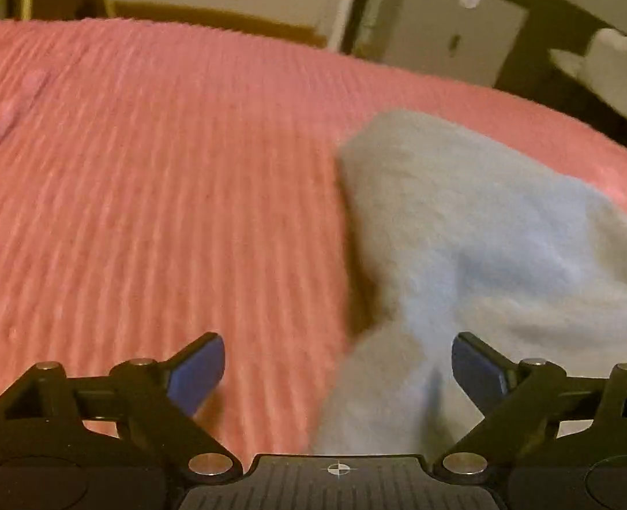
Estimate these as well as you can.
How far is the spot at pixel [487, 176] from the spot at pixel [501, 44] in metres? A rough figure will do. I get 1.44 meters.
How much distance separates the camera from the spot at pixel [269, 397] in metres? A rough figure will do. Roughly 0.20 meters from the viewpoint.
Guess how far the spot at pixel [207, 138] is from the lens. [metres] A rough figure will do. 0.31 meters.
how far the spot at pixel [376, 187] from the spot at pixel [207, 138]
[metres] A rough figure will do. The distance is about 0.15 meters.
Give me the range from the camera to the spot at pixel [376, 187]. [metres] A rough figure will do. Maybe 0.23 meters.
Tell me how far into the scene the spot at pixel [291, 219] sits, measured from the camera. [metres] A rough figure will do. 0.27 meters, roughly.
